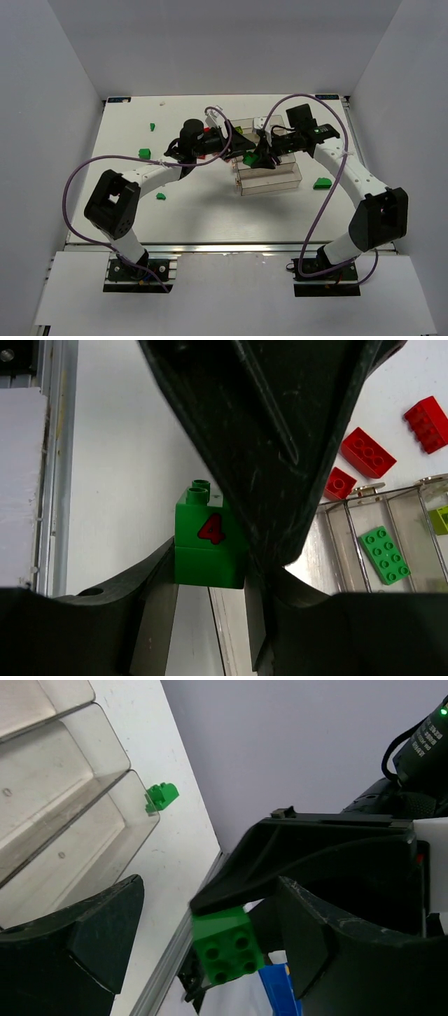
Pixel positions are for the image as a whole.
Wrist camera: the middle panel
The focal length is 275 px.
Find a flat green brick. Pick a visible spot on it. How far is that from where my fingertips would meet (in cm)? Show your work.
Where the fingertips would meet: at (212, 542), depth ≈ 14.9 cm
Flat green brick: at (384, 554), depth ≈ 32.1 cm
Ahead = object depth - fingertip depth = 32.1 - 14.9 = 17.2 cm
Right of the fingertips ≈ 19.6 cm
Down from the fingertips ≈ 3.4 cm
Straight-line distance = √(ahead² + right² + down²) = √(17.2² + 19.6² + 3.4²) = 26.3 cm
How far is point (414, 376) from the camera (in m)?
0.373
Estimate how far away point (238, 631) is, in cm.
32.3
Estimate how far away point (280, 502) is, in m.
0.085
